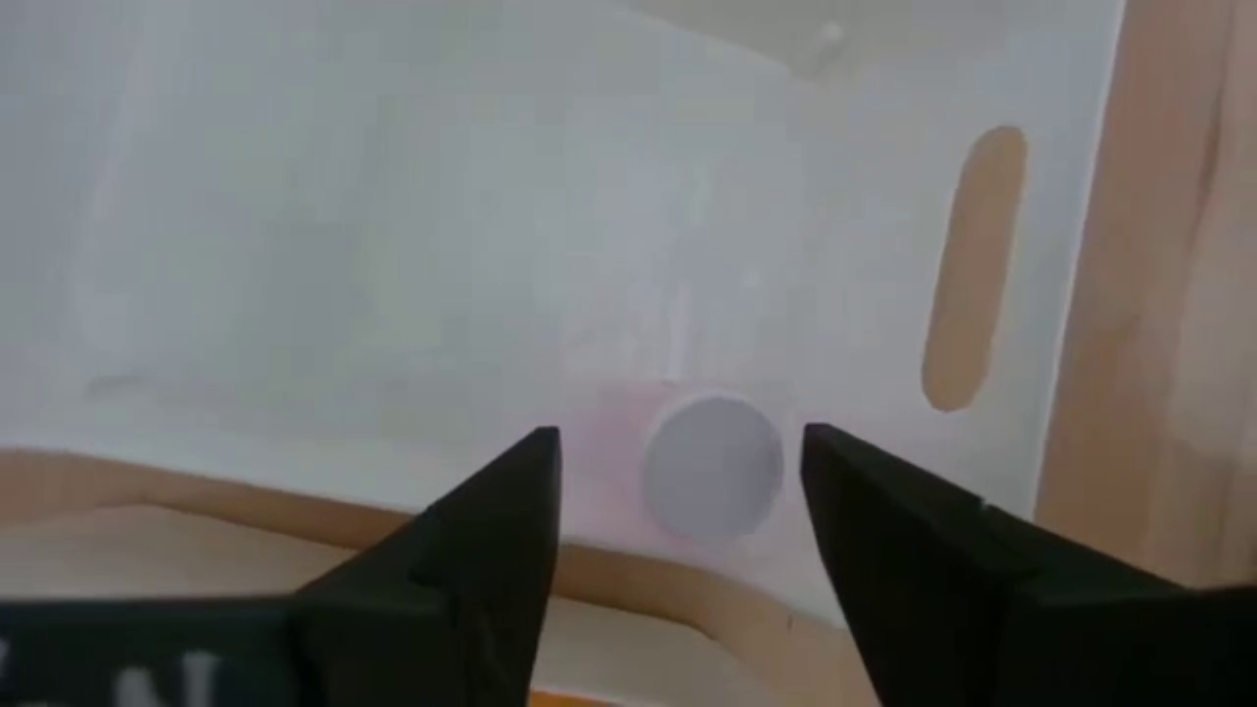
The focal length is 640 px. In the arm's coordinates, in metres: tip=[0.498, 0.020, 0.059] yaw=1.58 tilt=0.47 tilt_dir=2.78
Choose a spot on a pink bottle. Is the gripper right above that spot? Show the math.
Pink bottle: pixel (711, 466)
Going straight down, the gripper lands at: (689, 463)
Offset right in the picture ≈ 0.001 m
Offset up in the picture ≈ 0.001 m
Picture right, in the arm's axes = (cos(yaw), sin(yaw)) = (cos(1.58), sin(1.58)) = (-0.009, 1.000)
Picture up, in the arm's axes = (-sin(yaw), cos(yaw)) = (-1.000, -0.009)
Move = offset right * picture right + offset up * picture up = 0.001 * (-0.009, 1.000) + 0.001 * (-1.000, -0.009) = (-0.001, 0.001) m
Goal = tip + move = (0.498, 0.020) + (-0.001, 0.001) = (0.497, 0.021) m
Distance to move = sqrt((-0.001)^2 + 0.001^2) = 0.001 m
Lined up (within 0.02 m)? 0.001 < 0.02, so yes
